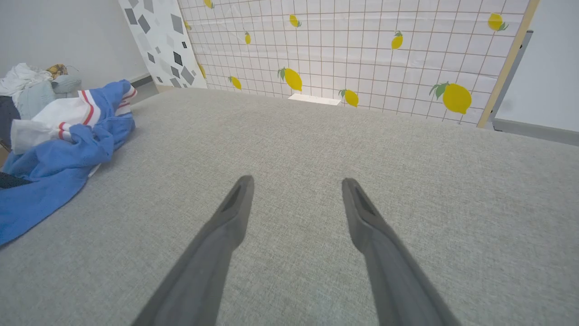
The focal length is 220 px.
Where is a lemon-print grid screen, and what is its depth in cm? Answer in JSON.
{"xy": [362, 45], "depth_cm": 66.7}
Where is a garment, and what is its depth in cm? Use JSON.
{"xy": [58, 153], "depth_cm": 23.5}
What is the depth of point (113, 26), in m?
1.420
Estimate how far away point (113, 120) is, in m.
0.281
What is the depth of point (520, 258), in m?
0.131
